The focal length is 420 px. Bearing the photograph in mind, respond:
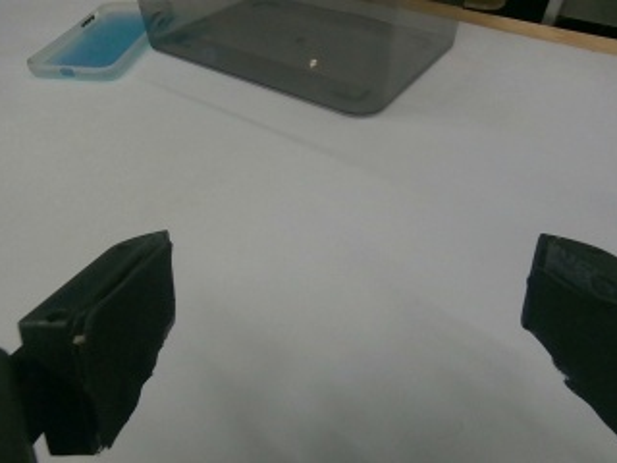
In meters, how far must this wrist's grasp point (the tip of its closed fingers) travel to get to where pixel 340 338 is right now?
0.069

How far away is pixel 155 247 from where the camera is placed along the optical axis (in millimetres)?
83

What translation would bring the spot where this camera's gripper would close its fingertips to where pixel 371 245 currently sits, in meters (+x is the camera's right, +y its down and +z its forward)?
(0.022, 0.001, 0.091)

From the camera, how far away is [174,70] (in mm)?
331

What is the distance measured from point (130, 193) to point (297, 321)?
0.124 meters

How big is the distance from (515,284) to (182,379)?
14.8 cm

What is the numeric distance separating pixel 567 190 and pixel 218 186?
19.2cm

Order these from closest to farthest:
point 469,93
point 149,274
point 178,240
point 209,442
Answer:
point 149,274 < point 209,442 < point 178,240 < point 469,93

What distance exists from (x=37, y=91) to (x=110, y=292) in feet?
1.041

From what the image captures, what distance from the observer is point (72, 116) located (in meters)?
0.285

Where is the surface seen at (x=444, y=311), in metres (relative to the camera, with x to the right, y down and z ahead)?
(0.058, 0.034, 0.178)

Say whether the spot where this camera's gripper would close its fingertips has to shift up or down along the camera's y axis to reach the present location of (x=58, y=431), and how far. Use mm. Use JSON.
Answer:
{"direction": "down", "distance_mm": 25}

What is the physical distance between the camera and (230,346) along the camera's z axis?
0.168m

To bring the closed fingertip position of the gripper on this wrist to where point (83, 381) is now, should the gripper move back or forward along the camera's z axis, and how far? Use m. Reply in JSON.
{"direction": "back", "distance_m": 0.051}

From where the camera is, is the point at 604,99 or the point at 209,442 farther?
the point at 604,99

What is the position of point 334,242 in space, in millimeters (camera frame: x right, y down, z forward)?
(13, 5, 205)

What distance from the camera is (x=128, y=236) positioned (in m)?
0.210

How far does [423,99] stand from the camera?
29.7 centimetres

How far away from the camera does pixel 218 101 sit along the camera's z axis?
297mm

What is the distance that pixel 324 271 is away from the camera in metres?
0.193

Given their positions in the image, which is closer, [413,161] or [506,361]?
[506,361]

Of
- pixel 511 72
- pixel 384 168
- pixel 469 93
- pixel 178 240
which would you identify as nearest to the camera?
pixel 178 240

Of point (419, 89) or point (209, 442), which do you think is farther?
point (419, 89)

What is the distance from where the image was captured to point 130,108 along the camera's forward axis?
0.291m

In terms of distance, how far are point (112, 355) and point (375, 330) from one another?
12.2 centimetres

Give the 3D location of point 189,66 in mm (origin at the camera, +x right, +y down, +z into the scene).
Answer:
(-95, -133, 335)

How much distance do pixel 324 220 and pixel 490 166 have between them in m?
0.107
